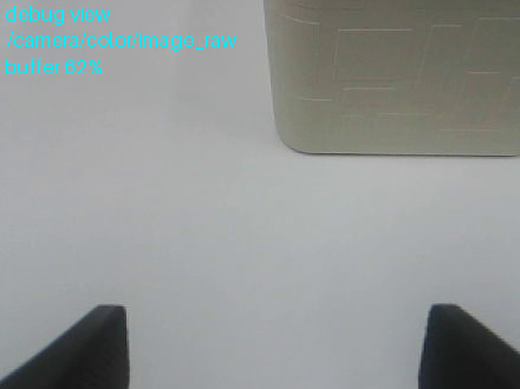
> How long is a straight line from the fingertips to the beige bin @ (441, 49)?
About 11.9 in
